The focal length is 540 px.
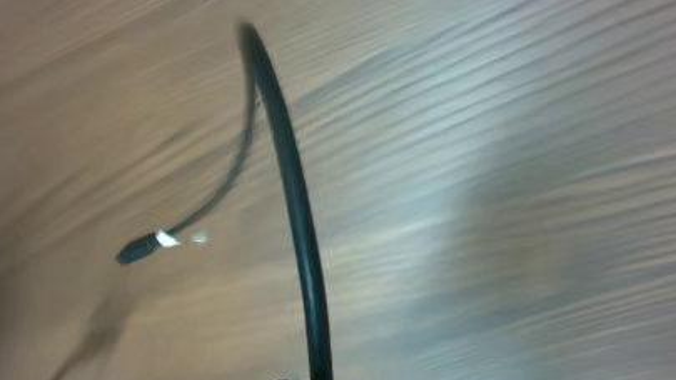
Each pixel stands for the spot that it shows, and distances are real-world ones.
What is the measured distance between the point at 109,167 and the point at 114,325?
0.445 ft

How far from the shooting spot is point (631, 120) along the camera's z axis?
345 mm

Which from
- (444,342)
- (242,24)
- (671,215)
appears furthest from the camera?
(242,24)

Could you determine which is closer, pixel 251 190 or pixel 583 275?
pixel 583 275

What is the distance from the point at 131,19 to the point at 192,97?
83mm

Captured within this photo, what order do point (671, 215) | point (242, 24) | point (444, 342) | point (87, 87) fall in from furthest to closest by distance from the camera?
point (87, 87), point (242, 24), point (444, 342), point (671, 215)

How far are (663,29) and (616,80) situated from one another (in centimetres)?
3.9

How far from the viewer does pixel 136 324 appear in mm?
449

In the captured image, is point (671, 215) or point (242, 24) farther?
point (242, 24)

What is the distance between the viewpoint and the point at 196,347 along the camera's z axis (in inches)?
17.16

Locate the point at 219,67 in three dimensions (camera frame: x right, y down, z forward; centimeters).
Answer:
(-9.0, -9.3, 41.5)

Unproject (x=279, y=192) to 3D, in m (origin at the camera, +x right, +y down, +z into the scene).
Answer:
(-0.044, 0.002, 0.409)

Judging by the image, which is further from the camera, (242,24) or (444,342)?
(242,24)

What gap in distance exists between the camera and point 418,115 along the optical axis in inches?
14.91

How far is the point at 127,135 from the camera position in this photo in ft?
1.444

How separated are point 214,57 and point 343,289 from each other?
0.659 feet

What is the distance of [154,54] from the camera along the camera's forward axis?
429 mm

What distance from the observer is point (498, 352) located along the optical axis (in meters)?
0.374

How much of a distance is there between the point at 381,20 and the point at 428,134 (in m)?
0.085

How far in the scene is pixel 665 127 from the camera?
0.340 m

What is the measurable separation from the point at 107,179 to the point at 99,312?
11.6cm

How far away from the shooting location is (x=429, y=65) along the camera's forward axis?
0.375m

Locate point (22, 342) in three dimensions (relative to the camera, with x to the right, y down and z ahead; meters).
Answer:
(-0.289, 0.140, 0.483)
